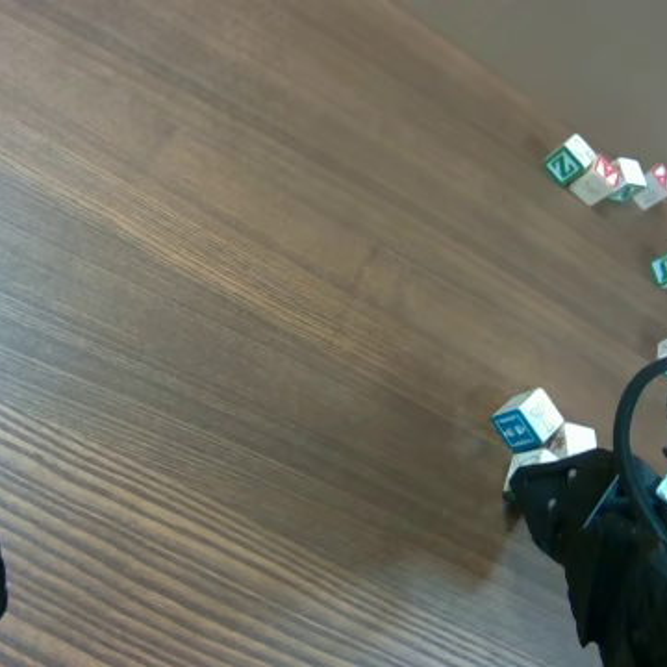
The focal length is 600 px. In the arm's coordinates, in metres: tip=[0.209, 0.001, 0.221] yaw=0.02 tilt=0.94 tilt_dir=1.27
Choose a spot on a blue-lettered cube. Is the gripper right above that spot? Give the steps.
Blue-lettered cube: pixel (527, 419)
Spot straight below the gripper: (103, 580)
Gap right in the picture ~ 0.258 m
Gap up in the picture ~ 0.106 m
Picture right, in the arm's axes = (cos(yaw), sin(yaw)) = (cos(0.02), sin(0.02)) = (1.000, 0.020)
Picture up, in the arm's axes = (-sin(yaw), cos(yaw)) = (-0.020, 1.000)
Move = gap right * picture right + gap up * picture up = 0.258 * (1.000, 0.020) + 0.106 * (-0.020, 1.000) = (0.256, 0.111) m
Goal = tip + move = (0.209, 0.001) + (0.256, 0.111) = (0.465, 0.112) m
Distance to move = sqrt(0.256**2 + 0.111**2) = 0.279 m
Lined up (within 0.02 m)? 0.279 >= 0.02, so no
